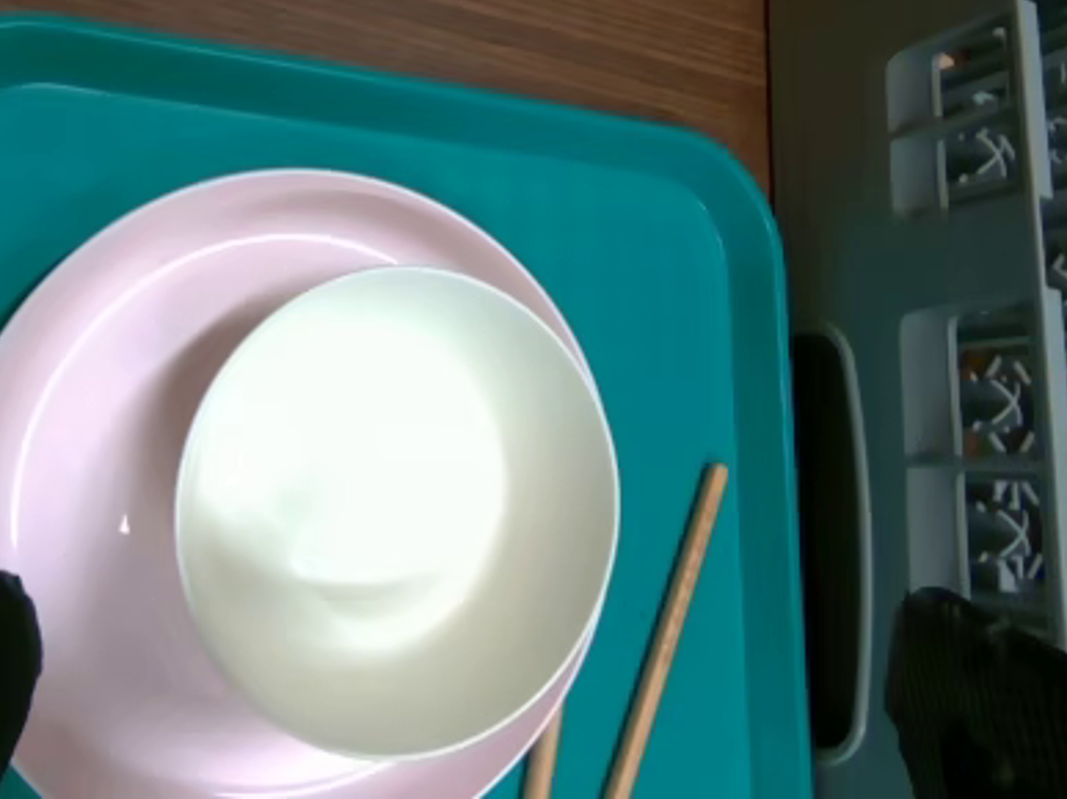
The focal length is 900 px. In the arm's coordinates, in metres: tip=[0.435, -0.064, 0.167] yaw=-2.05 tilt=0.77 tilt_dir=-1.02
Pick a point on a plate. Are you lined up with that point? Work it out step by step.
Plate: at (122, 331)
Where the gripper would land if lowered vertically: (197, 530)
Gap right in the picture ≈ -0.020 m
Gap up in the picture ≈ 0.050 m
Picture right, in the arm's axes = (cos(yaw), sin(yaw)) = (cos(-2.05), sin(-2.05)) = (-0.461, -0.887)
Picture up, in the arm's axes = (-sin(yaw), cos(yaw)) = (0.887, -0.461)
Move = gap right · picture right + gap up · picture up = -0.020 · (-0.461, -0.887) + 0.050 · (0.887, -0.461) = (0.054, -0.005) m
Goal = tip + move = (0.435, -0.064) + (0.054, -0.005) = (0.489, -0.069) m
Distance to move = √(0.054² + (-0.005)²) = 0.054 m
Lined up (within 0.02 m)? 0.054 ≥ 0.02, so no
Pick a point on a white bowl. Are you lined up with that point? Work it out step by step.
White bowl: at (398, 480)
Where the gripper would land if lowered vertically: (197, 530)
Gap right in the picture ≈ 0.061 m
Gap up in the picture ≈ 0.013 m
Picture right, in the arm's axes = (cos(yaw), sin(yaw)) = (cos(-2.05), sin(-2.05)) = (-0.461, -0.887)
Picture up, in the arm's axes = (-sin(yaw), cos(yaw)) = (0.887, -0.461)
Move = gap right · picture right + gap up · picture up = 0.061 · (-0.461, -0.887) + 0.013 · (0.887, -0.461) = (-0.017, -0.060) m
Goal = tip + move = (0.435, -0.064) + (-0.017, -0.060) = (0.418, -0.124) m
Distance to move = √((-0.017)² + (-0.060)²) = 0.062 m
Lined up (within 0.02 m)? 0.062 ≥ 0.02, so no
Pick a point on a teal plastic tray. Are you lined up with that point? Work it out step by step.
Teal plastic tray: at (31, 122)
Where the gripper would land if lowered vertically: (197, 530)
Gap right in the picture ≈ -0.048 m
Gap up in the picture ≈ 0.107 m
Picture right, in the arm's axes = (cos(yaw), sin(yaw)) = (cos(-2.05), sin(-2.05)) = (-0.461, -0.887)
Picture up, in the arm's axes = (-sin(yaw), cos(yaw)) = (0.887, -0.461)
Move = gap right · picture right + gap up · picture up = -0.048 · (-0.461, -0.887) + 0.107 · (0.887, -0.461) = (0.117, -0.007) m
Goal = tip + move = (0.435, -0.064) + (0.117, -0.007) = (0.552, -0.071) m
Distance to move = √(0.117² + (-0.007)²) = 0.117 m
Lined up (within 0.02 m)? 0.117 ≥ 0.02, so no
